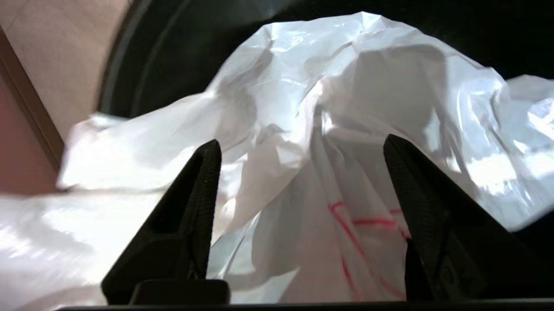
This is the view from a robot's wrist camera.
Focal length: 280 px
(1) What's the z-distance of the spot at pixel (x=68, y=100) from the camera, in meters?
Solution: 0.583 m, roughly.
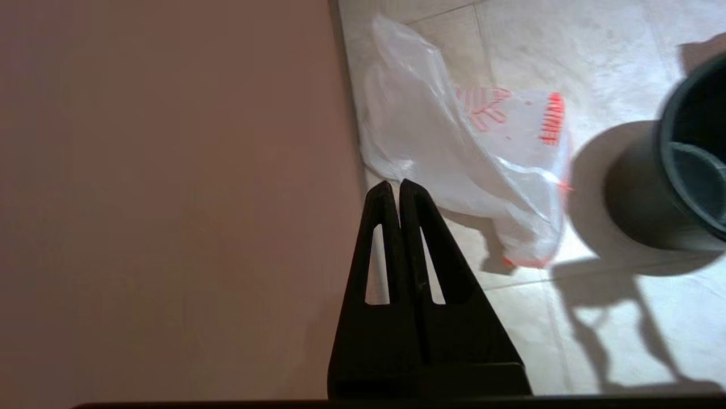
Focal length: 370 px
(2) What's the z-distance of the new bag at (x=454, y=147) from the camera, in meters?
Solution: 0.602 m, roughly.
